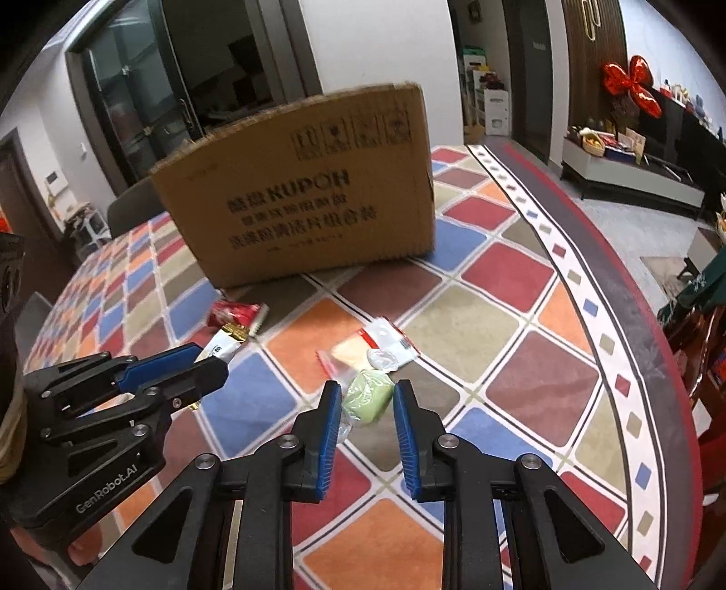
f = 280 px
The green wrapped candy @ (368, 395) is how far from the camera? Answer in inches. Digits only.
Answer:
4.5
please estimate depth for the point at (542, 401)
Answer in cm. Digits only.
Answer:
14.8
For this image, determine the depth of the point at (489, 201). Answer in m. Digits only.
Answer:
0.302
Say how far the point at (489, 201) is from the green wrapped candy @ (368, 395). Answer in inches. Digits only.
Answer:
11.6
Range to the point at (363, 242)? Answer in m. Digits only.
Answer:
0.234
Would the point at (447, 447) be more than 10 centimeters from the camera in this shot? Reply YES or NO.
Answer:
NO
